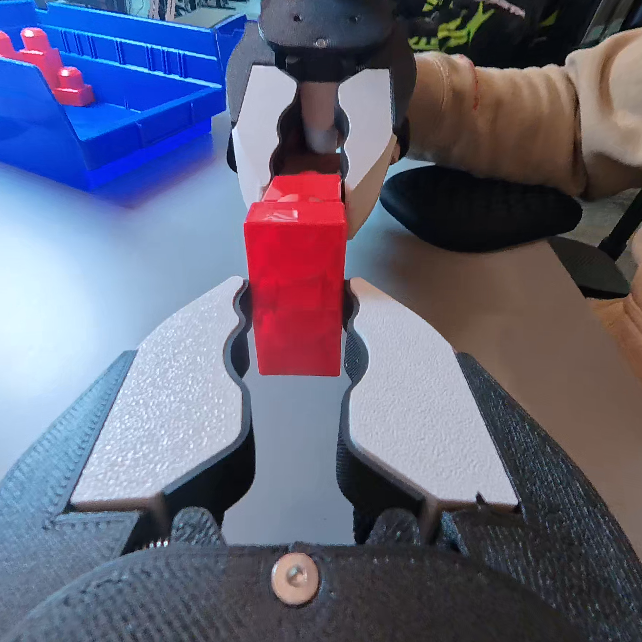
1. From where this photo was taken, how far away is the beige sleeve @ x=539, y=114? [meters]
Roughly 0.327 meters from the viewpoint.
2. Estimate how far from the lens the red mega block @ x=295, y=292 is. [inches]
4.9 inches, roughly.
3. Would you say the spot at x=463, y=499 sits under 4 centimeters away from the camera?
no
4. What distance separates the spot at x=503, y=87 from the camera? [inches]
12.5 inches or so.
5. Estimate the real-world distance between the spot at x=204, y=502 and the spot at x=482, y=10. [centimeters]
approx 102.9 centimeters
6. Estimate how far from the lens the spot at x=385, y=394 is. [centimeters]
It's 8.4 centimeters away.
